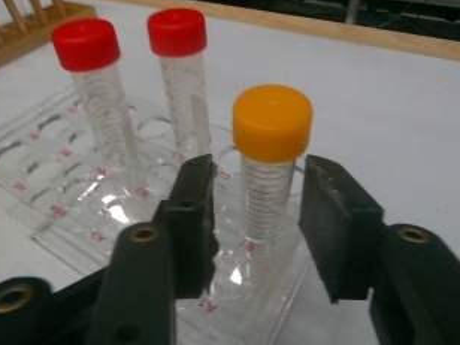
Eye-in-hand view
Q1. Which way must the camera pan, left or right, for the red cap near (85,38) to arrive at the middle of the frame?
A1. left

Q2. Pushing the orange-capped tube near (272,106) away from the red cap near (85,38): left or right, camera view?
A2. right

